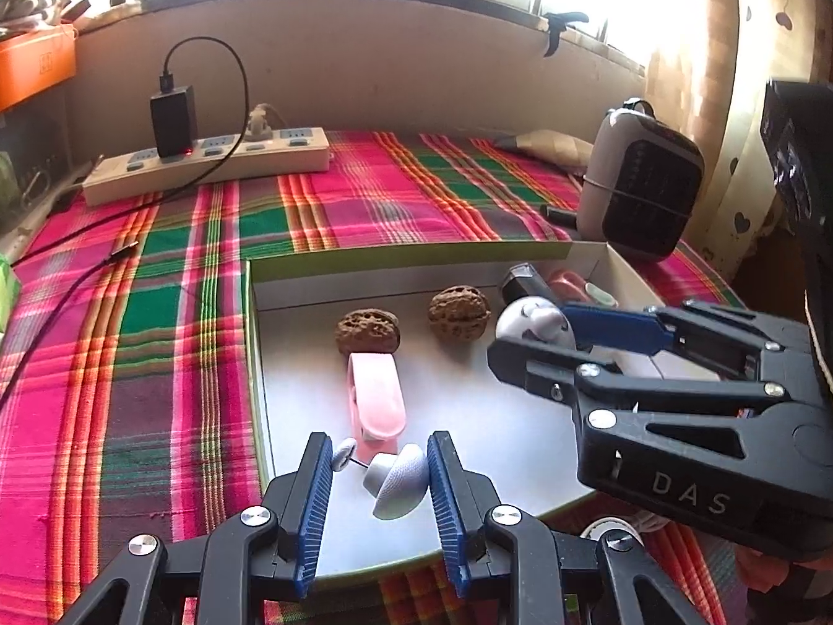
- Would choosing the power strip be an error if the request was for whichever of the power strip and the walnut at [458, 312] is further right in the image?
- Yes
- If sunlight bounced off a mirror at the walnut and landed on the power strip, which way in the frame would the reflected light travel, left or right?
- Left
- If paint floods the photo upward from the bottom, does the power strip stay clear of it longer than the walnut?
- Yes
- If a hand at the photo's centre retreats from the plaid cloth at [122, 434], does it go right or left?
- Right
